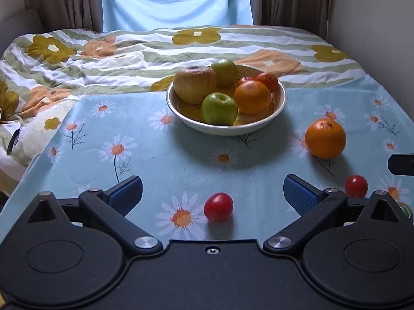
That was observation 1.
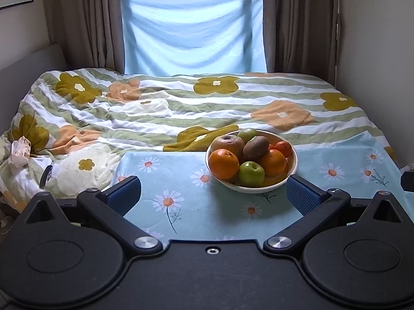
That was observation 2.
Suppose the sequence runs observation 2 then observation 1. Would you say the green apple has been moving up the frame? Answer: Yes.
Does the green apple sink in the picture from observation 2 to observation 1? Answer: No.
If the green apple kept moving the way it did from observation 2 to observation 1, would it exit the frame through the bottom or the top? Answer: The top.
